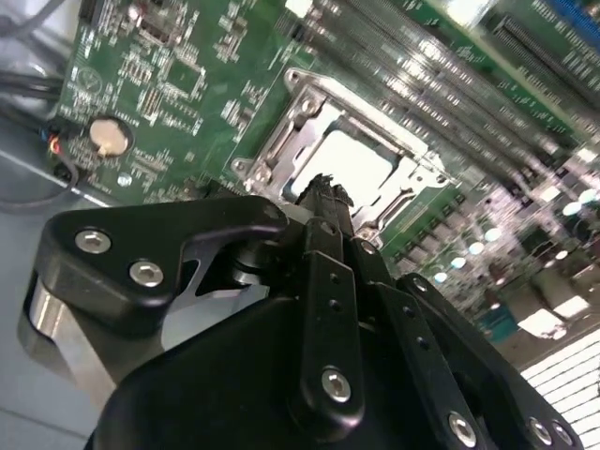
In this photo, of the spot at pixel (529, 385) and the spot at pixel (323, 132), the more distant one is the spot at pixel (323, 132).
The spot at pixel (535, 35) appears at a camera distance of 15.7 centimetres.
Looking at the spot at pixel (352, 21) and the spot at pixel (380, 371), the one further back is the spot at pixel (352, 21).
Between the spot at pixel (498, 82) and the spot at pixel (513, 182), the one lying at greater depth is the spot at pixel (513, 182).
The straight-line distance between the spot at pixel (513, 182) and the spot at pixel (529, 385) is 13.4 centimetres.
